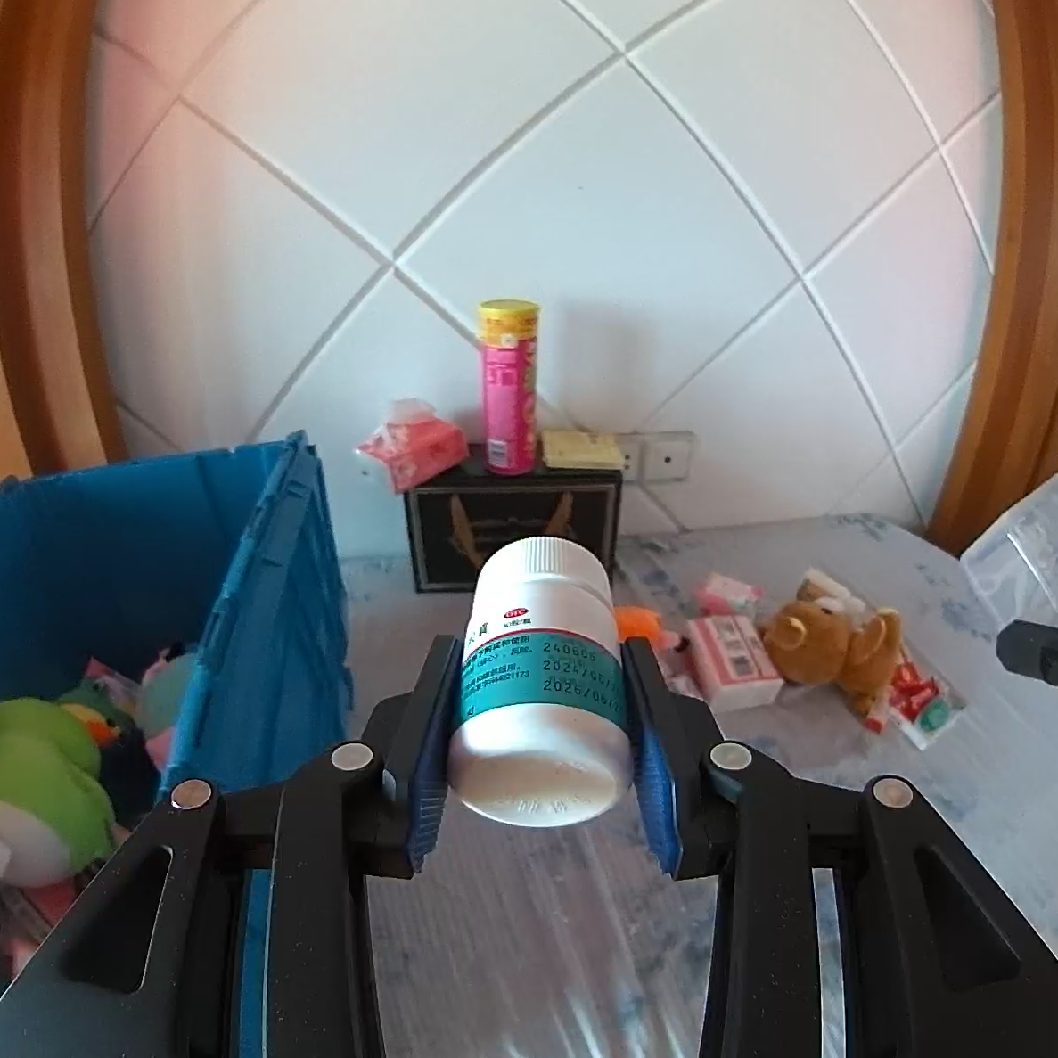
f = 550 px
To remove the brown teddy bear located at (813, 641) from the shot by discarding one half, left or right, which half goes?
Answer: right
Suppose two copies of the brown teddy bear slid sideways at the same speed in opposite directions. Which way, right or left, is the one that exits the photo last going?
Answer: left
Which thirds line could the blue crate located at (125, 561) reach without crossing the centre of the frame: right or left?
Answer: left
